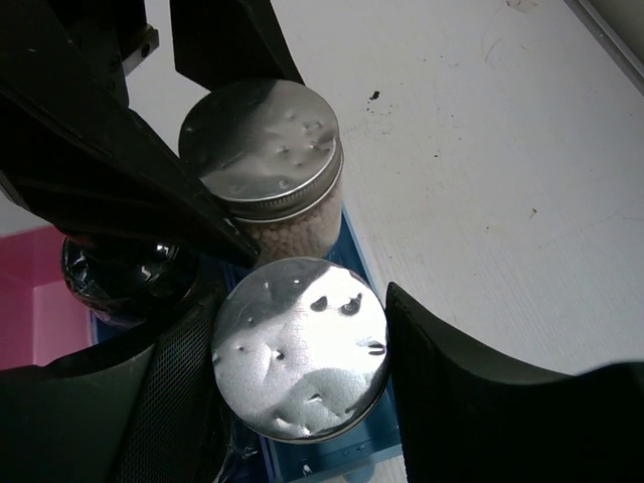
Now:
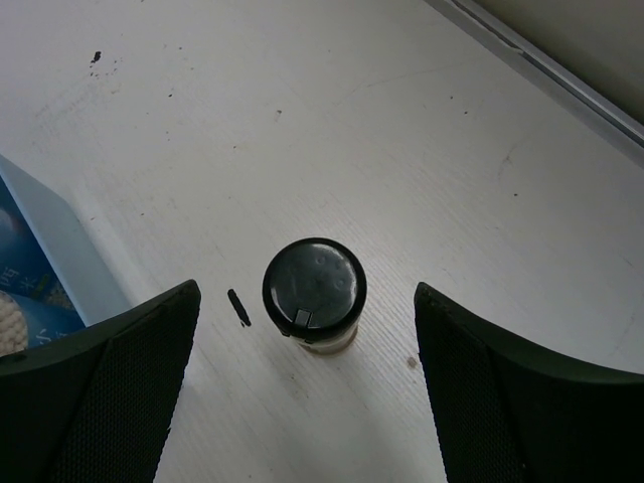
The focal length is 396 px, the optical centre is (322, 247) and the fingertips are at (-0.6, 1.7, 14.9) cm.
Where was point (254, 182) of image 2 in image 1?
[499, 269]
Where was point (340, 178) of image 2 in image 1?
[582, 297]
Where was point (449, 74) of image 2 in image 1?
out of view
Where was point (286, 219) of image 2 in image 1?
[523, 317]
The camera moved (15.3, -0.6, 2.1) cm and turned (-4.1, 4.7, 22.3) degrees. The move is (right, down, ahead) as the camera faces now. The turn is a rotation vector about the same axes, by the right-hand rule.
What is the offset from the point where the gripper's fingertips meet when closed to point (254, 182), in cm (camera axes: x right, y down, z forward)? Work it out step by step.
Match in image 1: (499, 269)
Lens distortion: small
With the camera's turn undone = (499, 269) rotated by (4.1, -4.7, -22.3) degrees = (453, 180)
Parallax in x = 453 - 254 = 199 px
Pixels from centre = 453 - 322 = 131 px
Depth = (focal length · move right - pixels from centre · move ahead) / parallax = (396 · 15.3 - 131 · 2.1) / 199 = (6058.8 - 275.1) / 199 = 5783.7 / 199 = 29.1 cm
Right of the camera = (x - centre x) · depth / focal length = (254 - 322) · 29.1 / 396 = -5.0 cm
Down from the camera = (y - centre y) · depth / focal length = (182 - 247) · 29.1 / 396 = -4.8 cm
From the fingertips = (right, down, depth) - fingertips = (-5.0, -4.8, 29.1) - (-0.6, 1.7, 14.9) = (-4.4, -6.5, 14.2) cm
Would the fingertips close on that exact spot? no
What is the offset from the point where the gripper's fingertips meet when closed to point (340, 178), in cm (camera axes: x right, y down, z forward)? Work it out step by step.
Match in image 1: (582, 297)
Lens distortion: small
With the camera's turn undone = (582, 297) rotated by (4.1, -4.7, -22.3) degrees = (533, 176)
Parallax in x = 533 - 340 = 193 px
Pixels from centre = 533 - 322 = 211 px
Depth = (focal length · move right - pixels from centre · move ahead) / parallax = (396 · 15.3 - 211 · 2.1) / 193 = (6058.8 - 443.1) / 193 = 5615.7 / 193 = 29.1 cm
Right of the camera = (x - centre x) · depth / focal length = (340 - 322) · 29.1 / 396 = 1.3 cm
Down from the camera = (y - centre y) · depth / focal length = (178 - 247) · 29.1 / 396 = -5.1 cm
From the fingertips = (right, down, depth) - fingertips = (1.3, -5.1, 29.1) - (-0.6, 1.7, 14.9) = (1.9, -6.8, 14.2) cm
Would the fingertips close on that exact spot? no
